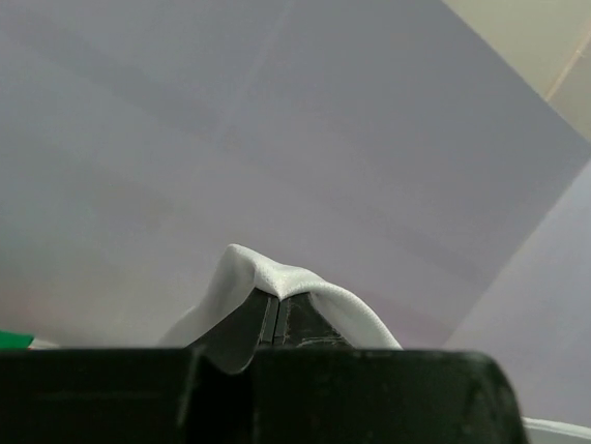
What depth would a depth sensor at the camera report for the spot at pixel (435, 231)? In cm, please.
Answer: 96.4 centimetres
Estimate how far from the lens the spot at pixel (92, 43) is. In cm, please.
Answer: 64.4 centimetres
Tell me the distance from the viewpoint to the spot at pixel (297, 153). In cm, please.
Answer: 80.3 centimetres
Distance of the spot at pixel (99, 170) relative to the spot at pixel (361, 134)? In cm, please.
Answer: 49.6 centimetres
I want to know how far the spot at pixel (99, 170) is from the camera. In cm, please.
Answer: 72.0 centimetres
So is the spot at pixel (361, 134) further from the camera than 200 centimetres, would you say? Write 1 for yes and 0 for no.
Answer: 0
